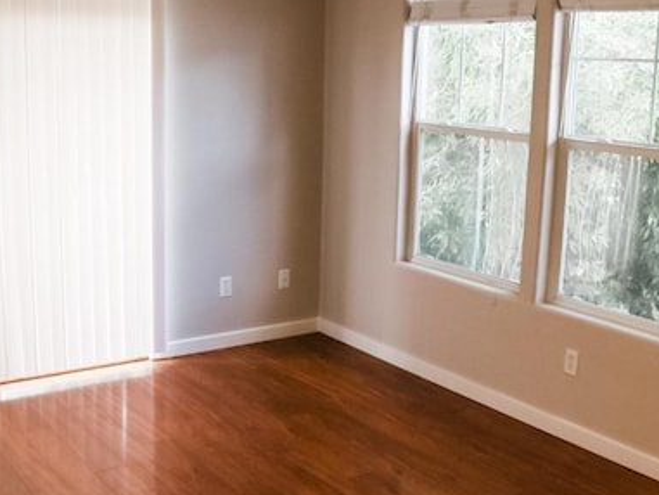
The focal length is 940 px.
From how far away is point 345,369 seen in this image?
5.13 metres

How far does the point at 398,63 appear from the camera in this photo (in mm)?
4975

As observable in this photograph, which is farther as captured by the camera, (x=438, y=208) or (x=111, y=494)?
(x=438, y=208)

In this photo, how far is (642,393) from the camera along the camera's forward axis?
397 cm

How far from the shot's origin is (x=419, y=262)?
511 cm

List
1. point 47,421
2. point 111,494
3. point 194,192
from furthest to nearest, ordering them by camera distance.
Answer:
point 194,192, point 47,421, point 111,494

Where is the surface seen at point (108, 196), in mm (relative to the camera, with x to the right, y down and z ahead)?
(-1144, -264, 4813)

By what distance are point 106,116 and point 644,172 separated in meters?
2.56

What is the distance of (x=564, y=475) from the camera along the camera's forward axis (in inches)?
156

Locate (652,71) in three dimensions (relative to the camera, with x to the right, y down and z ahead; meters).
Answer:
(1.29, -0.71, 3.89)

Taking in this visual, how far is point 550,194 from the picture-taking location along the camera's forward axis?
4.30 m

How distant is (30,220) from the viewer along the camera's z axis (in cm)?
461

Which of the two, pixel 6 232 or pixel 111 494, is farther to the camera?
pixel 6 232

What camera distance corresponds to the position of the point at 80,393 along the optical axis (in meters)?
4.63

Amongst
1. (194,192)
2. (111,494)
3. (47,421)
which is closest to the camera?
(111,494)

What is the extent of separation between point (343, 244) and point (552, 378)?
5.36ft

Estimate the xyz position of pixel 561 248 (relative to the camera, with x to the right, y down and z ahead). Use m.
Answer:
(1.03, 0.00, 4.32)

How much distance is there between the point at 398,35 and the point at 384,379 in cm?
180

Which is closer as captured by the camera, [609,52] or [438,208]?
[609,52]

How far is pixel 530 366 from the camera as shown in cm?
446

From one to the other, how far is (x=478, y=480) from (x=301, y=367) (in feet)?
4.89

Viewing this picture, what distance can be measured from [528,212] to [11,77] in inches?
98.9

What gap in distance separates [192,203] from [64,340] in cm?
101
